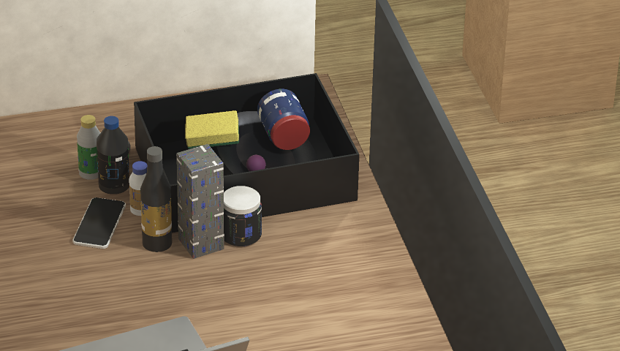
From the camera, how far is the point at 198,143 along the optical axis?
466.4 centimetres

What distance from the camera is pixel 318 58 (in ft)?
21.092

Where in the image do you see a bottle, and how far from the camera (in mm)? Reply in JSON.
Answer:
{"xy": [88, 148], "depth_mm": 4670}

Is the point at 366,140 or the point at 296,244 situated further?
the point at 366,140

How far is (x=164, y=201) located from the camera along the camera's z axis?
4464mm

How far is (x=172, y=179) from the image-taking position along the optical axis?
4.721 meters

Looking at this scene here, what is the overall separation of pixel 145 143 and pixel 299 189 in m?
0.342

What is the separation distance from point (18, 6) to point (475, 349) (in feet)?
4.123

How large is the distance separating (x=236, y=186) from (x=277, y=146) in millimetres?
179

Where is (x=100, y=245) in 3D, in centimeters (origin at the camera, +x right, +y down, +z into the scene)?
(-42.0, 14.0, 453.6)

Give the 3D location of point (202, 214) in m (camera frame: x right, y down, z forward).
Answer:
(-0.211, 0.077, 4.464)

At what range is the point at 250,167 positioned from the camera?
4640 millimetres

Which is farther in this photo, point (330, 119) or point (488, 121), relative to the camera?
point (488, 121)

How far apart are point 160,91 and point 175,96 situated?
40.0 cm

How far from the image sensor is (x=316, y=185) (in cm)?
462.3

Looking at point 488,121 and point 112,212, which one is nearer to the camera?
point 112,212

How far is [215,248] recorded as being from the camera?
178.43 inches

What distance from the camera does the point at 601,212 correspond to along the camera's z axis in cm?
589.2
